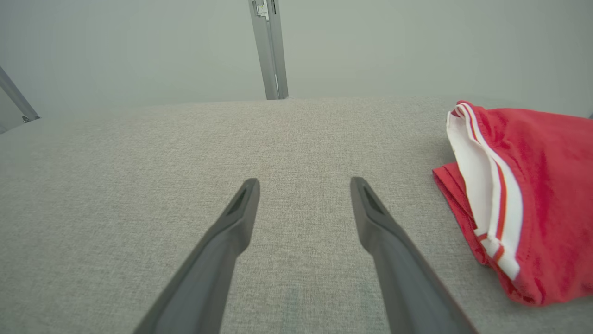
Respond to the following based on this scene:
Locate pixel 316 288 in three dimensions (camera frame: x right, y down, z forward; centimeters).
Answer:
(1.3, 8.3, 15.5)

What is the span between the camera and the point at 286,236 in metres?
0.183

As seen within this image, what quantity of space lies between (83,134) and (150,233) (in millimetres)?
295

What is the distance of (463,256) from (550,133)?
12.3cm

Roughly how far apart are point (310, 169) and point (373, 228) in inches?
6.33

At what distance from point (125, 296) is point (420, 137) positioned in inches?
12.61

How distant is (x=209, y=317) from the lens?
0.202ft

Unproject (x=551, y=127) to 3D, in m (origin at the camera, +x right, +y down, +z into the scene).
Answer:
(0.208, -0.032, 0.180)

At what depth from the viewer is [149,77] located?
72.1cm

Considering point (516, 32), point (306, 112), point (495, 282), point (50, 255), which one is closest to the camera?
point (495, 282)

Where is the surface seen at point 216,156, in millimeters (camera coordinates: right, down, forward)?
(-95, -11, 269)

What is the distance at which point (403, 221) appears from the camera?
18.6 cm

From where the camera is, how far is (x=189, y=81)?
0.717 m

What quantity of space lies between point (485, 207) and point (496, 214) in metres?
0.013

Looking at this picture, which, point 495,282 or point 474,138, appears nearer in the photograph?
point 495,282

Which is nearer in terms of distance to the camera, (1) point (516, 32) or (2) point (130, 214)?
(2) point (130, 214)

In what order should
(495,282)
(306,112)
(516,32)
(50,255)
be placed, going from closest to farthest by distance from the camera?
(495,282) < (50,255) < (306,112) < (516,32)

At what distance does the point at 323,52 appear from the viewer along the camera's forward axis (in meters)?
0.638

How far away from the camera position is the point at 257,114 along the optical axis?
1.175 ft

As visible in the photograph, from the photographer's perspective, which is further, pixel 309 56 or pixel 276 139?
pixel 309 56

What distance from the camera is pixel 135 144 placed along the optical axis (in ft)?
1.010

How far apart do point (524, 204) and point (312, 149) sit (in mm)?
185

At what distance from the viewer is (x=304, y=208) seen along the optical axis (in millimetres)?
202
